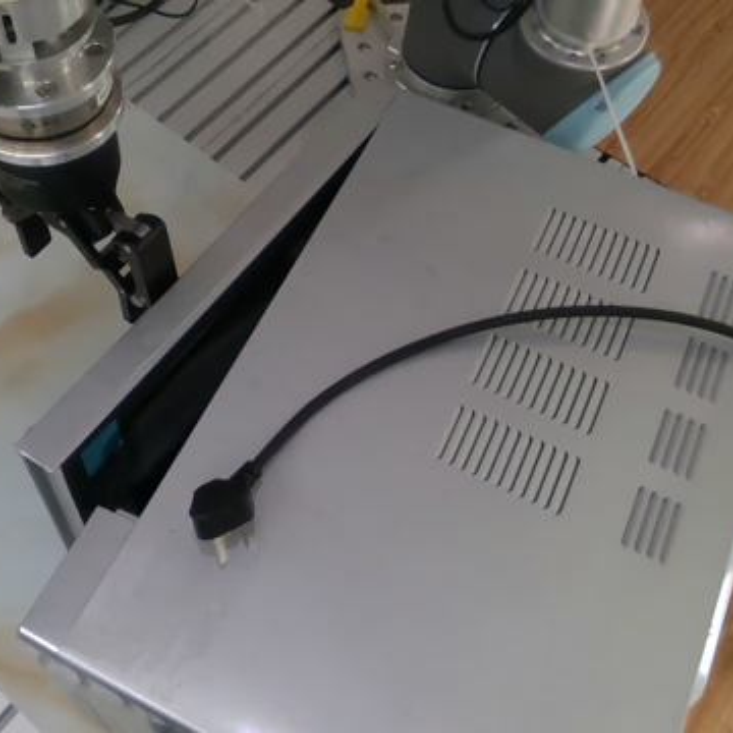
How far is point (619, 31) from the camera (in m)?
0.800
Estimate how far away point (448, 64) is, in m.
0.964
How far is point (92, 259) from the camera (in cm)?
57.5
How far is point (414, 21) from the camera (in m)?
0.964
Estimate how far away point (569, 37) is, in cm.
81.4
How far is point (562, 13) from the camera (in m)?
0.799
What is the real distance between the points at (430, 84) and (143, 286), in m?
0.558
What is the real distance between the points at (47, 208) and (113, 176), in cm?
4.2
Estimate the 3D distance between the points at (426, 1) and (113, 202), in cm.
52.2
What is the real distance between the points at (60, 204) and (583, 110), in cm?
54.2
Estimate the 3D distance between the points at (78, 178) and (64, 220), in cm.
4.9
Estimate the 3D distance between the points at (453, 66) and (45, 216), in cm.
54.2
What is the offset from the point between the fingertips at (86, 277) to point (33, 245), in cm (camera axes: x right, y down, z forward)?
-3.7, -2.3, 0.3
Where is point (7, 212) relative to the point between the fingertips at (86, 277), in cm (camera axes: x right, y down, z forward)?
-4.7, -4.0, -3.0
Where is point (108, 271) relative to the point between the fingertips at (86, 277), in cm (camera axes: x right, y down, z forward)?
2.6, 0.2, -6.4
